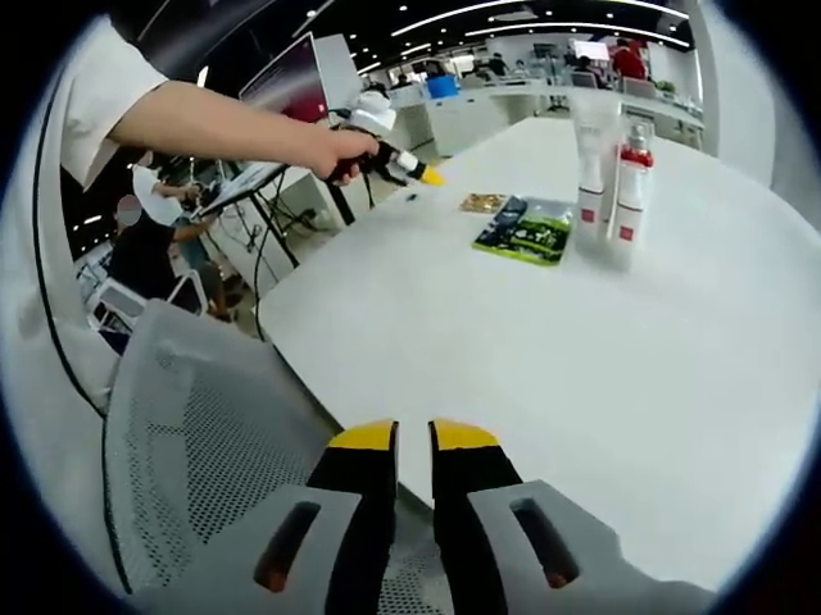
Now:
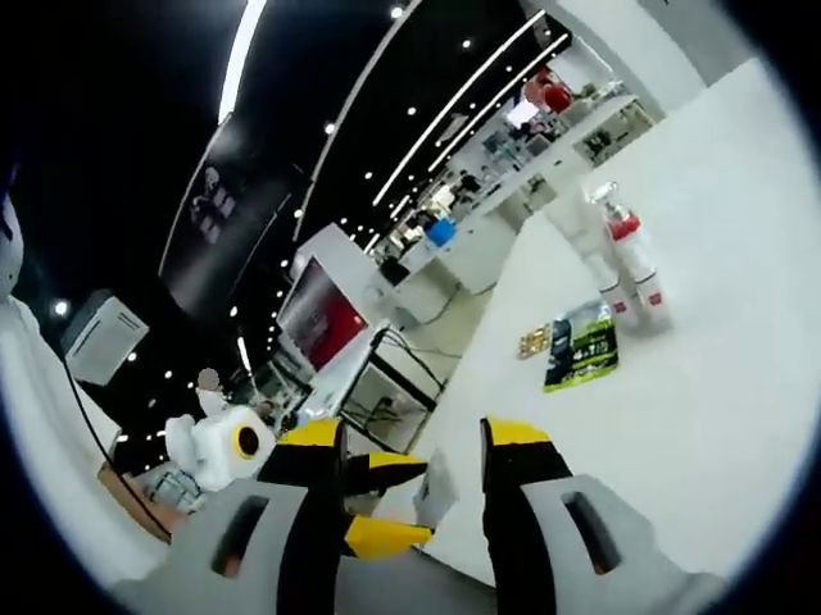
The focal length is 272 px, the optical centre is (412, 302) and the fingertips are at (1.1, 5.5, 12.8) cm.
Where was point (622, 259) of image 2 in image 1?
[617, 178]
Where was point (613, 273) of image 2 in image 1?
[601, 183]
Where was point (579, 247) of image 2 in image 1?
[582, 143]
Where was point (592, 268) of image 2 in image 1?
[584, 163]
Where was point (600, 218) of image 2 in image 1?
[620, 134]
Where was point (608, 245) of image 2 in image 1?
[612, 159]
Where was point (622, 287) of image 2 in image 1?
[602, 200]
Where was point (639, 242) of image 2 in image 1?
[643, 176]
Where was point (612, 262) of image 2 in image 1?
[606, 173]
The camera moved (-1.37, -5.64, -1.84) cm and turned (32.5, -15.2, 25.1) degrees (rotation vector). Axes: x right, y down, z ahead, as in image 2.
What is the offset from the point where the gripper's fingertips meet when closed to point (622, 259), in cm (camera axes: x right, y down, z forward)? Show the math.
Same point in image 1: (617, 178)
Lens distortion: too large to triangulate
Depth ≈ 22.3 cm
Right of the camera ≈ 22.3 cm
Down from the camera ≈ -4.6 cm
Offset = (right, down, depth) - fingertips = (22.3, -4.6, 22.3) - (1.1, 5.5, 12.8) = (21.2, -10.1, 9.5) cm
Would the fingertips close on that exact spot? no
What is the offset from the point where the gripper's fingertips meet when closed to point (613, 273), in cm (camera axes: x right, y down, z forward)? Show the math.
Same point in image 1: (601, 183)
Lens distortion: too large to triangulate
Depth ≈ 23.3 cm
Right of the camera ≈ 21.6 cm
Down from the camera ≈ -3.1 cm
Offset = (right, down, depth) - fingertips = (21.6, -3.1, 23.3) - (1.1, 5.5, 12.8) = (20.5, -8.6, 10.5) cm
Would the fingertips close on that exact spot? no
